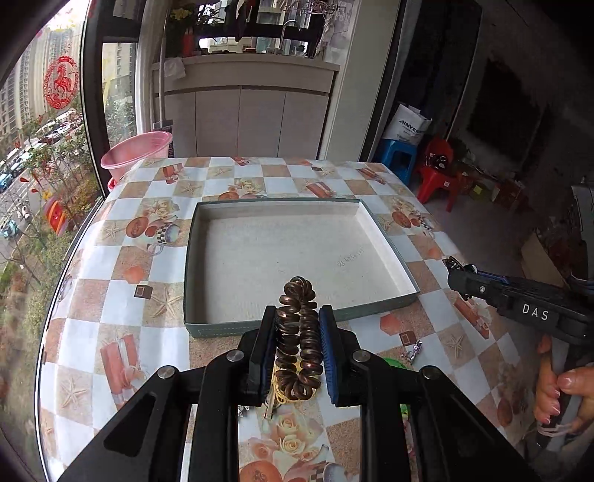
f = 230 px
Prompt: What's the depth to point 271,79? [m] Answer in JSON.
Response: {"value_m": 1.10}

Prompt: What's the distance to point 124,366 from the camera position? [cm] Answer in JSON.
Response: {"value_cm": 17}

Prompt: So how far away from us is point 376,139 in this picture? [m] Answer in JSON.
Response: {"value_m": 1.42}

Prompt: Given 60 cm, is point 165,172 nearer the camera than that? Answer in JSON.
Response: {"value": true}

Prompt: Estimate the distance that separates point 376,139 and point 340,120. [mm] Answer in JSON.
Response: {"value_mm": 315}

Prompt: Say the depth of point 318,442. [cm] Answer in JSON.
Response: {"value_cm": 17}

